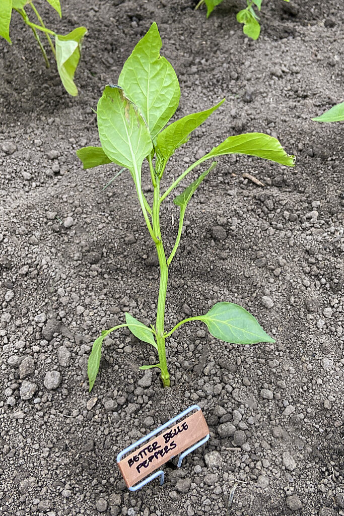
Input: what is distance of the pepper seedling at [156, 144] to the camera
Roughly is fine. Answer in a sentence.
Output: Looking through the camera, the pepper seedling at [156, 144] is about 0.67 m away.
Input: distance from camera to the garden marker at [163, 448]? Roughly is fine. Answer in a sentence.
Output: The garden marker at [163, 448] sits 0.64 m from the camera.
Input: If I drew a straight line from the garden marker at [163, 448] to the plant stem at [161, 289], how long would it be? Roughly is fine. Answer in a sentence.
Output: The straight-line distance between the garden marker at [163, 448] and the plant stem at [161, 289] is 0.14 m.
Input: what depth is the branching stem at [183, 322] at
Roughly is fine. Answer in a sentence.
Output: From where the picture was taken, the branching stem at [183, 322] is about 0.67 m away.
